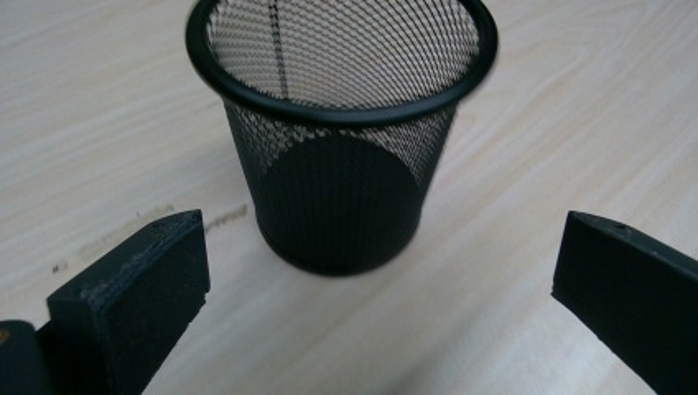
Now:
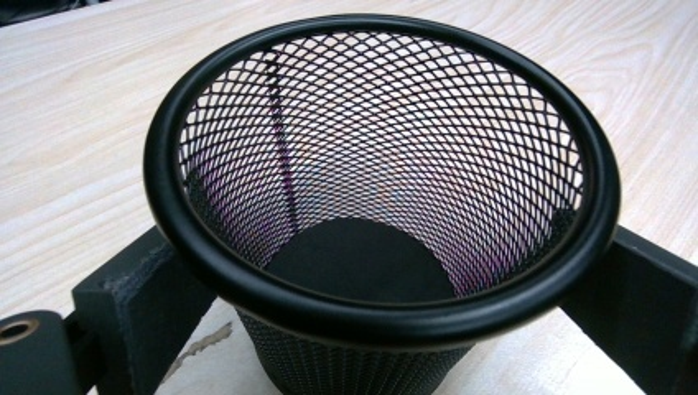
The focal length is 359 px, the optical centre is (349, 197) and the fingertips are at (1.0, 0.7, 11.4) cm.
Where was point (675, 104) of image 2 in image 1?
[655, 58]
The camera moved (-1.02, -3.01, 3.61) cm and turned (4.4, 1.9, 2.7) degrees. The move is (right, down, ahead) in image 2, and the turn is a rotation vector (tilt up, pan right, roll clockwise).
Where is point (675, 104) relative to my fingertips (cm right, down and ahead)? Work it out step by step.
In image 1: (655, 58)
Lens distortion: small
Without the rotation = (655, 58) rotated by (-4.4, -1.9, -2.7) degrees = (621, 79)
Parallax in x = 621 - 675 = -54 px
Pixels from centre = 621 - 349 = 272 px
Depth = (focal length * move right - pixels from centre * move ahead) / parallax = (359 * (-1.02) - 272 * 3.61) / (-54) = (-366.18 - 981.92) / (-54) = -1348.1 / (-54) = 25.0 cm
Right of the camera ~ 23.0 cm
Down from the camera ~ -6.6 cm
Offset = (right, down, depth) - fingertips = (23.0, -6.6, 25.0) - (1.0, 0.7, 11.4) = (22.0, -7.3, 13.6) cm
Is that point where the fingertips would close? no
